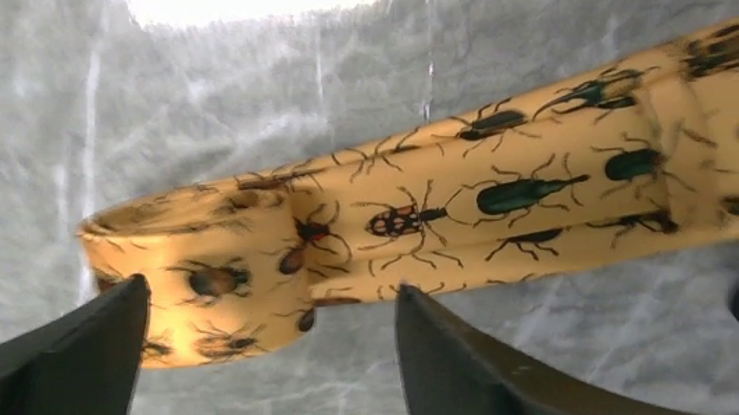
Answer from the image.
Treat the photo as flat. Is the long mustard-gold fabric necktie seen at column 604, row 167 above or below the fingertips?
Above
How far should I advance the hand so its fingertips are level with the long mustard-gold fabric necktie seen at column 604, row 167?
3.7 cm
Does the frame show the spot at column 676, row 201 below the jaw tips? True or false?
False
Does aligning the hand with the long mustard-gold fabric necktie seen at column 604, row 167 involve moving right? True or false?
True
